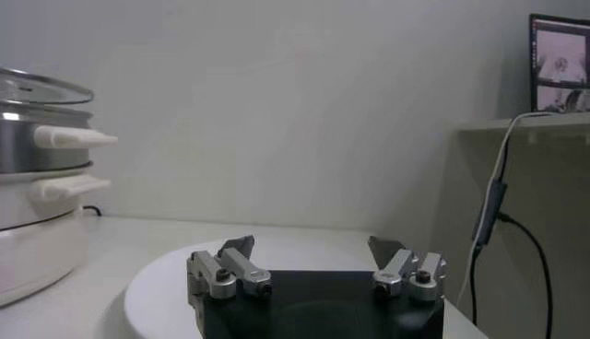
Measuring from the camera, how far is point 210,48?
67.7cm

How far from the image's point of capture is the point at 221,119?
69.6 centimetres

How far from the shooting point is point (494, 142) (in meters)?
0.780

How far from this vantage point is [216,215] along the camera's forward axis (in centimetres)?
71.7

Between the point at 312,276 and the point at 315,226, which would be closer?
the point at 312,276

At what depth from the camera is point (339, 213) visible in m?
0.752

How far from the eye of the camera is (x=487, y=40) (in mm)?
745

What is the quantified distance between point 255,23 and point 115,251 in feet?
1.788

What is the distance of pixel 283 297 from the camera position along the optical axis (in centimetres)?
14.5

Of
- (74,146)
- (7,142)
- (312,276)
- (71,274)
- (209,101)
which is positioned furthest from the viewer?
(209,101)

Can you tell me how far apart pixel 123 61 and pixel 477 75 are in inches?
33.23

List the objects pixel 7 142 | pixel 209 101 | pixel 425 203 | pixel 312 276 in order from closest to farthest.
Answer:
1. pixel 312 276
2. pixel 7 142
3. pixel 209 101
4. pixel 425 203

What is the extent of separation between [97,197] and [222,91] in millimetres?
376

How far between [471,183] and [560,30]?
41.1cm

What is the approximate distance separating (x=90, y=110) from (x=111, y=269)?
0.404m

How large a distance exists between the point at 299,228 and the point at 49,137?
19.99 inches

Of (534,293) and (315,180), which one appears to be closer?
(315,180)

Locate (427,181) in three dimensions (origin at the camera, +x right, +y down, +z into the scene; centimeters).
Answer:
(33.0, 2.8, 77.1)

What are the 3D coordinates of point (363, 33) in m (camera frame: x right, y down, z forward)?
(0.154, -0.324, 0.710)

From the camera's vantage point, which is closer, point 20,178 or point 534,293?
point 20,178

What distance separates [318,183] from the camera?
2.421 feet

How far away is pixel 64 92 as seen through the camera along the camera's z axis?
0.379 m

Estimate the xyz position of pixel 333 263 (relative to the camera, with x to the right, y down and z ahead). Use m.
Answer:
(0.061, 0.162, 0.531)
